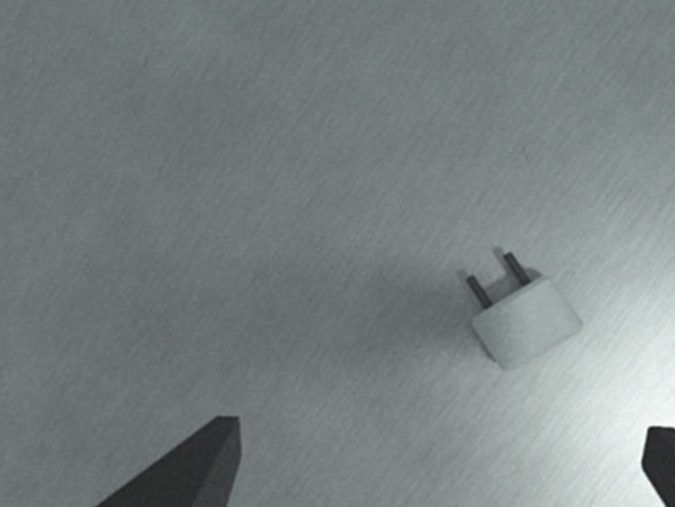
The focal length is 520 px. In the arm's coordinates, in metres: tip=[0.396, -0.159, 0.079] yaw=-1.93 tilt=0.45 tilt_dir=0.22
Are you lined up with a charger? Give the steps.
Charger: at (524, 318)
Spot straight below the gripper: (474, 370)
Offset right in the picture ≈ 0.021 m
Offset up in the picture ≈ 0.024 m
Picture right, in the arm's axes = (cos(yaw), sin(yaw)) = (cos(-1.93), sin(-1.93)) = (-0.352, -0.936)
Picture up, in the arm's axes = (-sin(yaw), cos(yaw)) = (0.936, -0.352)
Move = offset right * picture right + offset up * picture up = 0.021 * (-0.352, -0.936) + 0.024 * (0.936, -0.352) = (0.015, -0.028) m
Goal = tip + move = (0.396, -0.159) + (0.015, -0.028) = (0.411, -0.187) m
Length of the move = sqrt(0.015^2 + (-0.028)^2) = 0.032 m
Lined up (within 0.02 m)? 0.032 >= 0.02, so no
